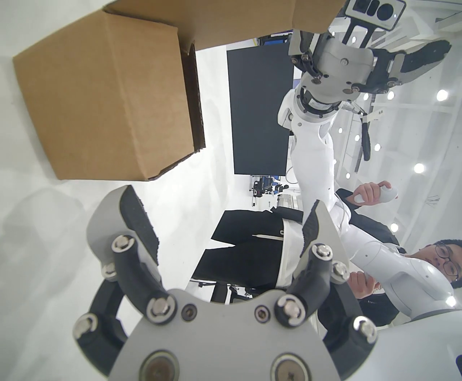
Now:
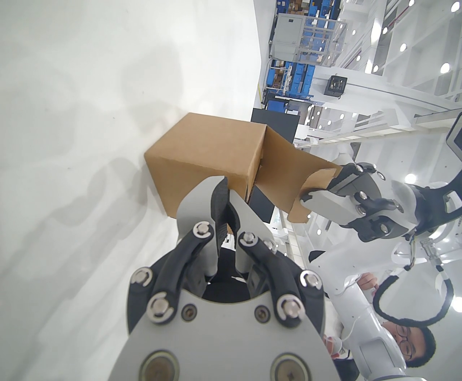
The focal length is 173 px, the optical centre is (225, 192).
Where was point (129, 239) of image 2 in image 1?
[36, 208]
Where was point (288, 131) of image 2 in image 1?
[285, 64]
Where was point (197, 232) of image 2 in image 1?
moved
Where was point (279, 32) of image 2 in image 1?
out of view
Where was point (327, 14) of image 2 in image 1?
out of view
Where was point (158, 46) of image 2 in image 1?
out of view
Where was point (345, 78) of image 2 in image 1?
out of view
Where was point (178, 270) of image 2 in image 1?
on the gripper
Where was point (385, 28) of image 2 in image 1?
out of view
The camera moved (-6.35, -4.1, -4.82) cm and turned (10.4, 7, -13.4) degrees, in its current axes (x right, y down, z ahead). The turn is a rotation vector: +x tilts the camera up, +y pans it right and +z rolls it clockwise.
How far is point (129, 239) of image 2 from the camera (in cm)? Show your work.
Same point in image 1: (36, 208)
Lens distortion: too large to triangulate
Depth ≈ 14.1 cm
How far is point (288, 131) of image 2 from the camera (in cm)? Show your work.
Same point in image 1: (285, 64)
Lens distortion: too large to triangulate
Depth ≈ 106.9 cm
